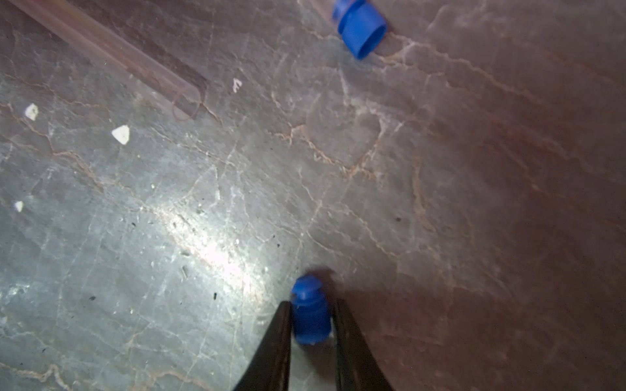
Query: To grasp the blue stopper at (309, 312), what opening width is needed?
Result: Roughly 1.5 centimetres.
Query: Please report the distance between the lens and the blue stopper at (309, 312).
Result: Roughly 8.9 centimetres.
